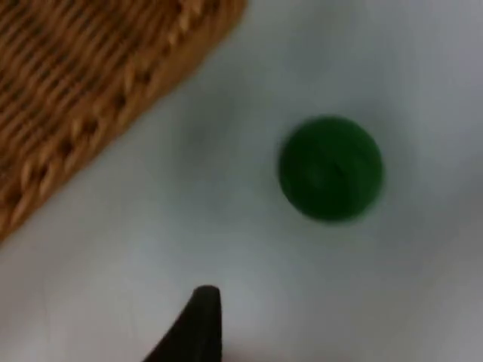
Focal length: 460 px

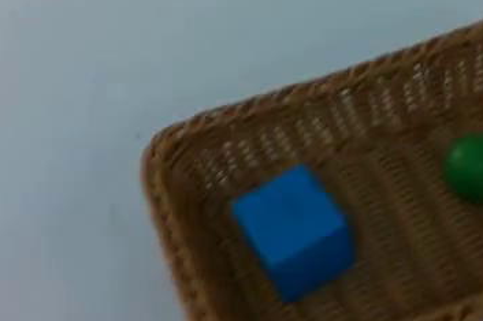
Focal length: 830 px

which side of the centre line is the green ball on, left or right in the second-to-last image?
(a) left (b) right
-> (b) right
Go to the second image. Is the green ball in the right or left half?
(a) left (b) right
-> (b) right
